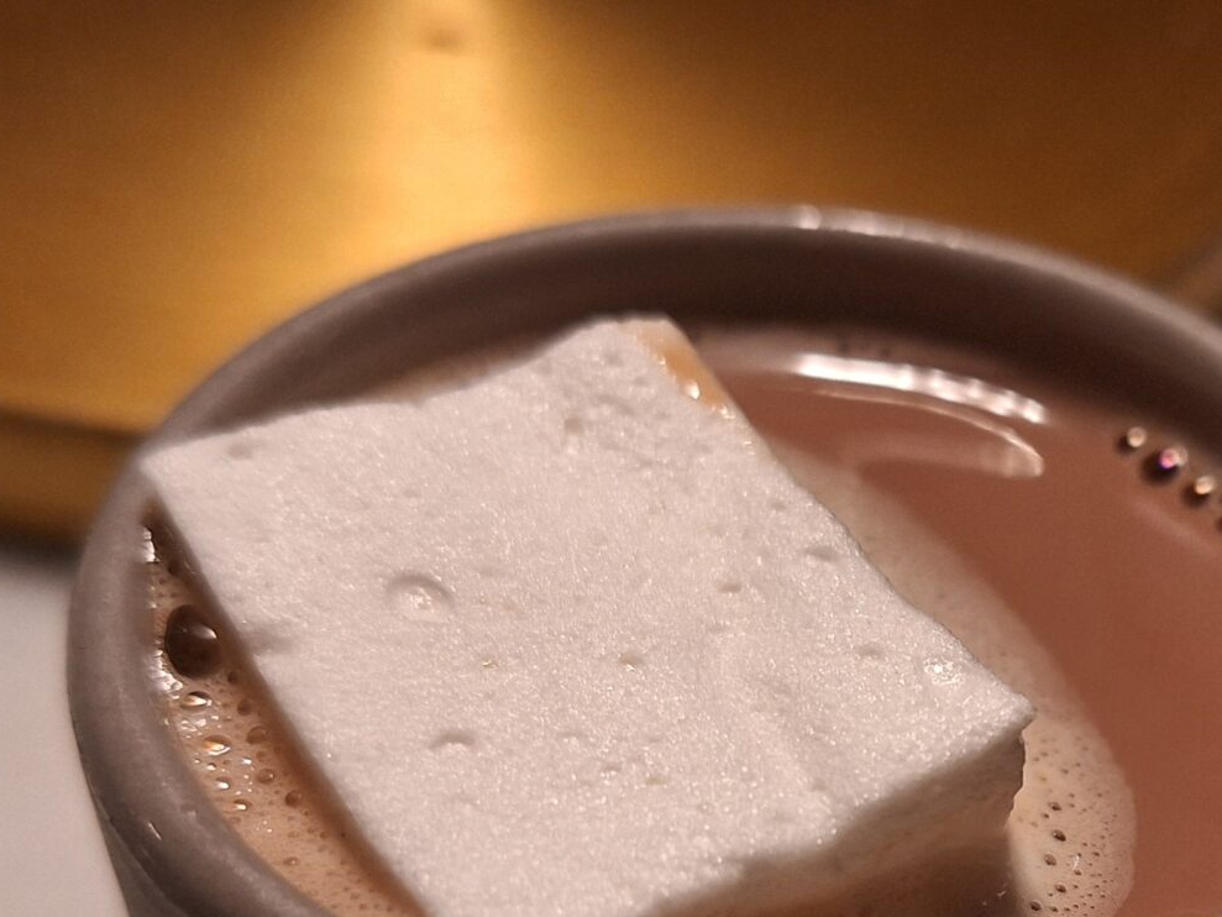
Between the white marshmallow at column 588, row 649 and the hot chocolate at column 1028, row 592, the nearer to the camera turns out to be the white marshmallow.
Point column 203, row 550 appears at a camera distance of seven inches.
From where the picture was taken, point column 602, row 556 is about seven inches away.
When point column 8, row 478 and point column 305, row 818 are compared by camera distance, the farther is point column 8, row 478.
